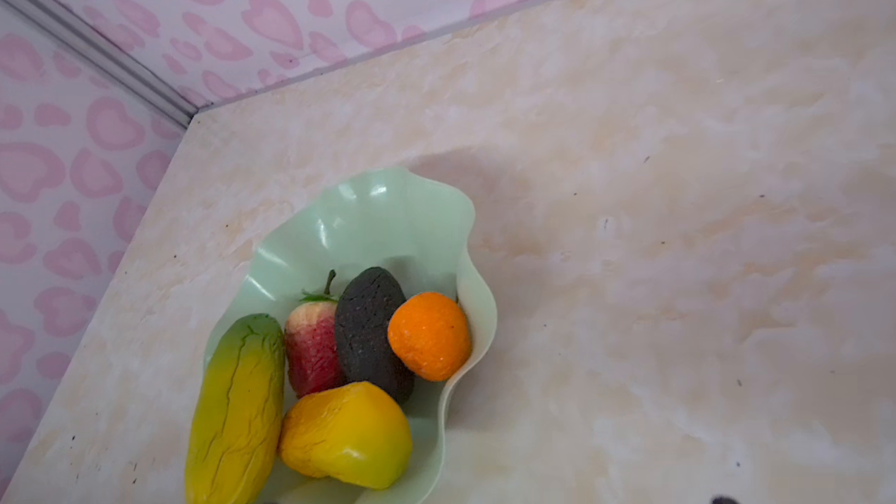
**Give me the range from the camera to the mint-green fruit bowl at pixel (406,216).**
12.9 inches.

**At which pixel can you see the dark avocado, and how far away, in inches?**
(371,332), 11.5 inches

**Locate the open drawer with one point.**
I can't tell, because I don't see any open drawer.

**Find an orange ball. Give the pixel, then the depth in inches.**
(427,335), 10.4 inches

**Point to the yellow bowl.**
I'd need a view that shows the yellow bowl, and this one doesn't.

